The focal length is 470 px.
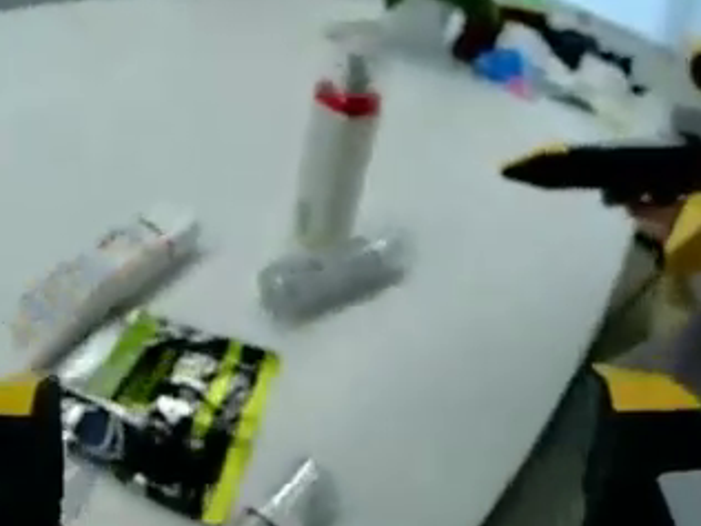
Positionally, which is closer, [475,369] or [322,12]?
[475,369]

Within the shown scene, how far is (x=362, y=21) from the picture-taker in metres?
1.115

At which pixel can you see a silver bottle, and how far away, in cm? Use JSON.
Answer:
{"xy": [327, 280], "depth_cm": 31.7}

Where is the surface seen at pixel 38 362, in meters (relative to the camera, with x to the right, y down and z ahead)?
(-0.172, 0.065, 0.220)

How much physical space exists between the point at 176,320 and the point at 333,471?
13.6cm

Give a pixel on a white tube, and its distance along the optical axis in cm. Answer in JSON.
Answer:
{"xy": [105, 280], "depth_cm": 26.3}

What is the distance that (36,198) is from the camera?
33.3cm

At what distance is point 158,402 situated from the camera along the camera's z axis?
23.5 centimetres

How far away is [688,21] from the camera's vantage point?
1.518 meters

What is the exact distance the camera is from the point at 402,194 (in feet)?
1.538

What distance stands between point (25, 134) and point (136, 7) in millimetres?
647

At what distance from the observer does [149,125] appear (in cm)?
46.7

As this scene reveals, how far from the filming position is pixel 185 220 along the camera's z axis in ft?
1.056

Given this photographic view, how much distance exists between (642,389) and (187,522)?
20.0 cm

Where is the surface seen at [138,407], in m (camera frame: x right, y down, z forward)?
(-0.111, 0.082, 0.228)

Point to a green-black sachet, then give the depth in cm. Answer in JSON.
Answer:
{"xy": [174, 411], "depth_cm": 23.4}

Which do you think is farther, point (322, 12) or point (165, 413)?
point (322, 12)

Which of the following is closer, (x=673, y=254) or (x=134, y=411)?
(x=673, y=254)

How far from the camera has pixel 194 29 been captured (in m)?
0.777

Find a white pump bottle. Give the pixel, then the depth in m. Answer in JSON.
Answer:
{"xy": [336, 154], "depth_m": 0.311}

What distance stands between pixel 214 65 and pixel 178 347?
20.57 inches
